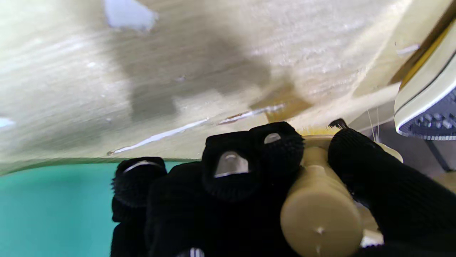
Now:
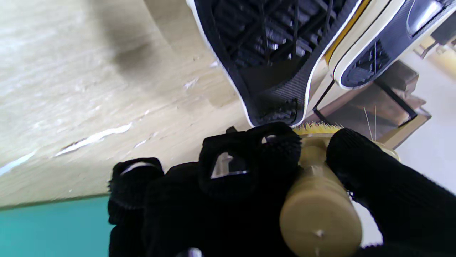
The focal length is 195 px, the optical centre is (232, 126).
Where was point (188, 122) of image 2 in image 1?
[320, 109]
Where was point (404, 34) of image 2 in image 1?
out of view
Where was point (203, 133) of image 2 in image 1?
[318, 121]
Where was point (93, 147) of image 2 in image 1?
[243, 120]
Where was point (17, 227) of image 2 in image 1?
hidden
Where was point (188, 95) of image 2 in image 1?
[350, 82]
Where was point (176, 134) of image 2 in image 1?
[302, 119]
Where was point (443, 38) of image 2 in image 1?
out of view
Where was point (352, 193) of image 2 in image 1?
on the gripper
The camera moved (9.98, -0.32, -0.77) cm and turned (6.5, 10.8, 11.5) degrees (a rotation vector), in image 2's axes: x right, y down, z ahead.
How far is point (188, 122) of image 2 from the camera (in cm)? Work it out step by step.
Same point in image 1: (320, 109)
Lens distortion: small
With the camera's turn undone = (320, 109) rotated by (-6.5, -10.8, -11.5) degrees = (276, 119)
Disparity in x = 276 - 188 = 88 px
Pixels from centre = 276 - 232 = 44 px
Depth = (focal length * move right - pixels from centre * move ahead) / disparity = (195 * 9.98 - 44 * (-0.77)) / 88 = (1946.1 - (-33.88)) / 88 = 1979.98 / 88 = 22.5 cm
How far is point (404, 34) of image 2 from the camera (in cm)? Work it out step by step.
Same point in image 1: out of view, so can't triangulate
Depth by eye ≈ 20.9 cm
